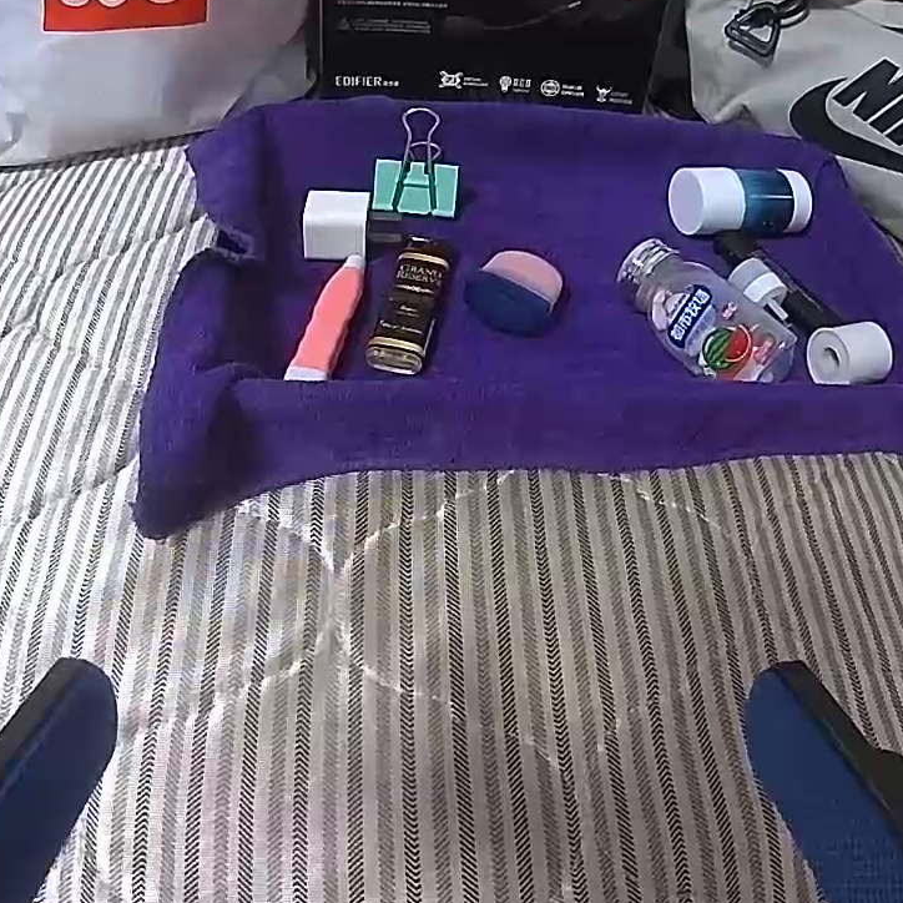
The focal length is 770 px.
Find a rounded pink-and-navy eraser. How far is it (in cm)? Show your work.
Pixel: (516, 291)
Edge pixels: (474, 276), (555, 307)
Apparent span = √((555 − 474)² + (307 − 276)²) = 87 px
Actual span ≈ 3.7 cm
Distance from the camera = focal length × actual span ÷ apparent span = 770 × 3.7 ÷ 87 = 32.7 cm
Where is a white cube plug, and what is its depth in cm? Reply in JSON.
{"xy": [336, 226], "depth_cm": 33.0}
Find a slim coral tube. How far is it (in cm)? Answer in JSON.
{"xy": [327, 319], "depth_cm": 30.8}
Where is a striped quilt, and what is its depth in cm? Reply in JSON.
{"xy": [420, 706], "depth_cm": 23.1}
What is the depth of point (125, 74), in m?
0.354
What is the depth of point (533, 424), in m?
0.269
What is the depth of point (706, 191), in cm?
35.6
